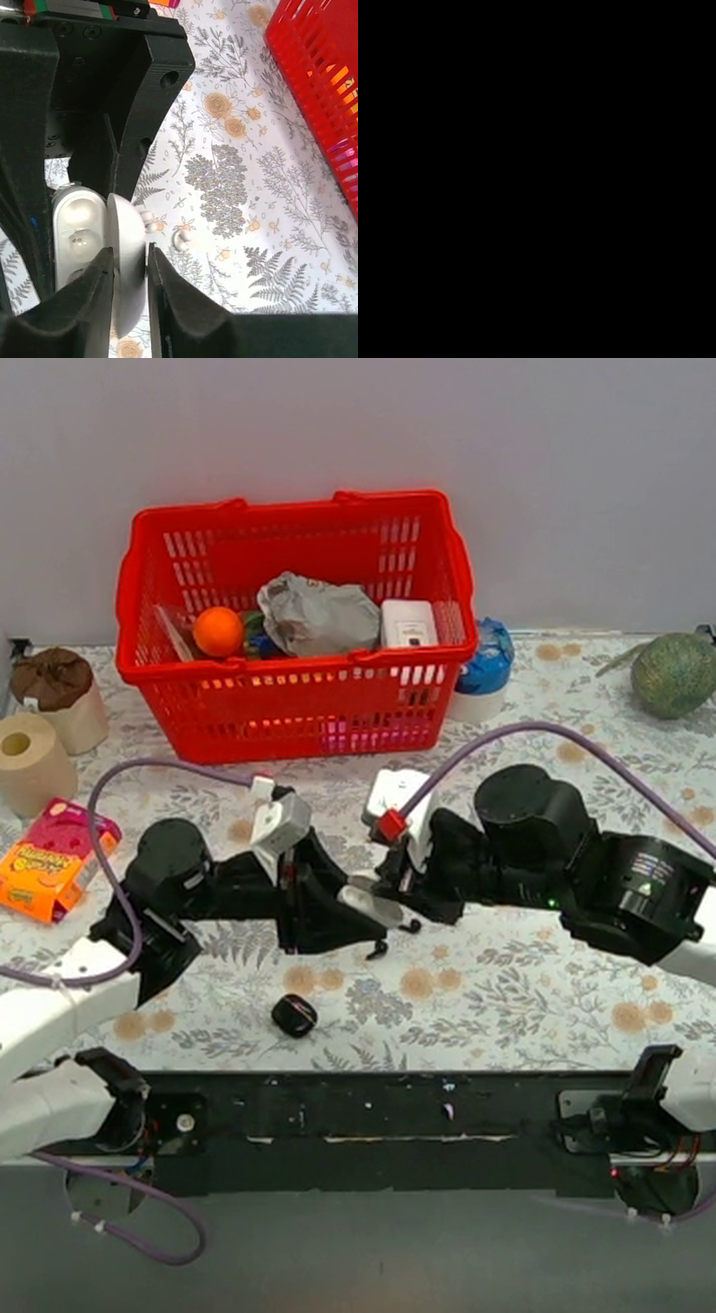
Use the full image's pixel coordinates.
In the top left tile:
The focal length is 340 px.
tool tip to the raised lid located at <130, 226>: 0.8 inches.
